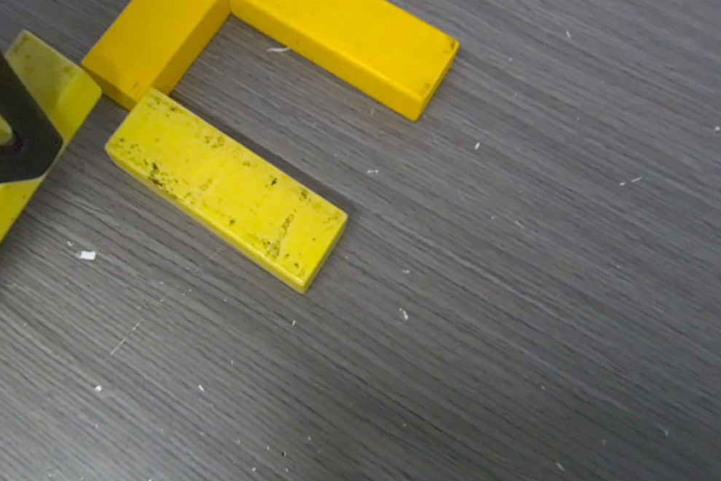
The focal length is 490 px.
Query: To pick up the lime-yellow block @ <273, 219>, how wide is it across (centimeters)? Round it. Format: JSON
Result: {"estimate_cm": 3}
Query: Give the true size of the lime-yellow block @ <273, 219> along its longest axis. Measure in centimeters. Round it. Format: JSON
Result: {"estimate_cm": 9}
Query: What is the depth value of the lime-yellow block @ <273, 219> (centimeters)? Round it. Format: JSON
Result: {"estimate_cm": 17}
Query: How far away from the viewer does the deep-yellow block @ <176, 12> sit (centimeters)? Round it. Format: JSON
Result: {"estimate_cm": 20}
